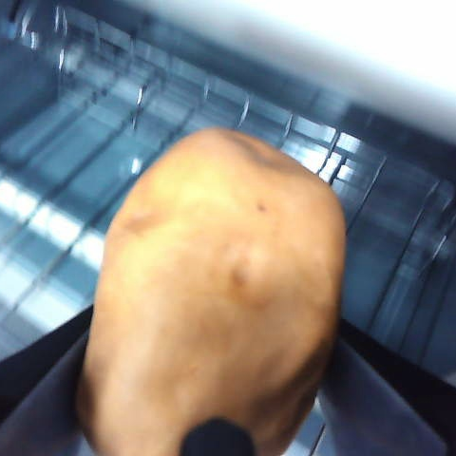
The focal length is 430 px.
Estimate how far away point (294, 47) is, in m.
0.184
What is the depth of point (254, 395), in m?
0.079
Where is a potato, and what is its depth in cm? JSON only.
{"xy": [218, 295], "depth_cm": 7.8}
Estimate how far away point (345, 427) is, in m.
0.102
